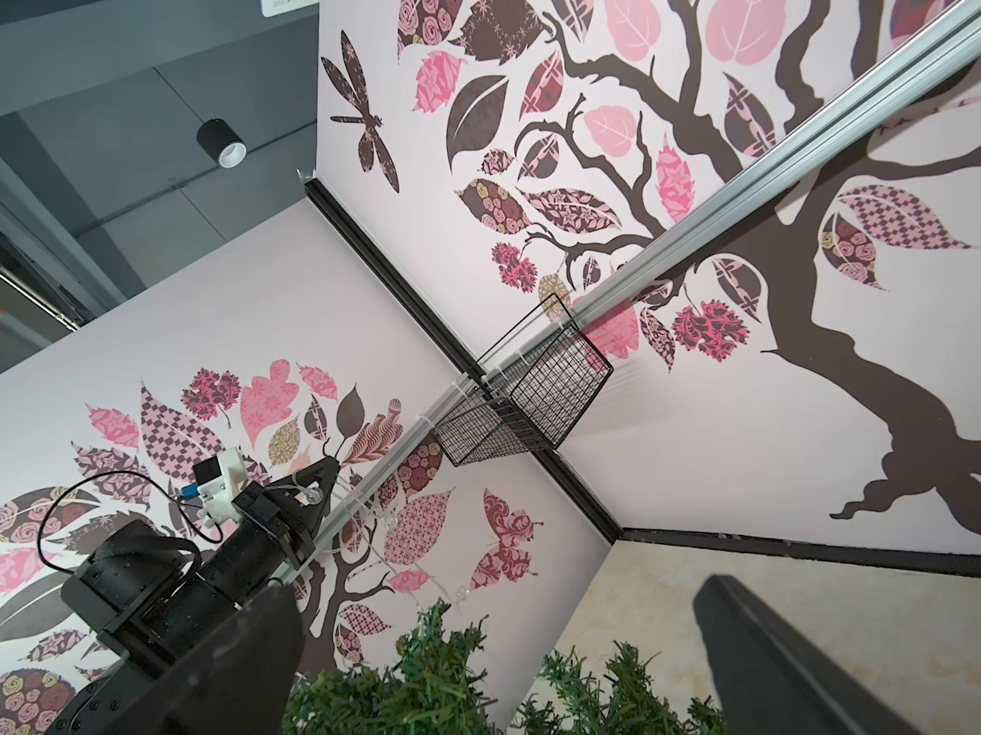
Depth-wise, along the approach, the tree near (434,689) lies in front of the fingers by 5 centimeters.
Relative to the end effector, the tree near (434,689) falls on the left.
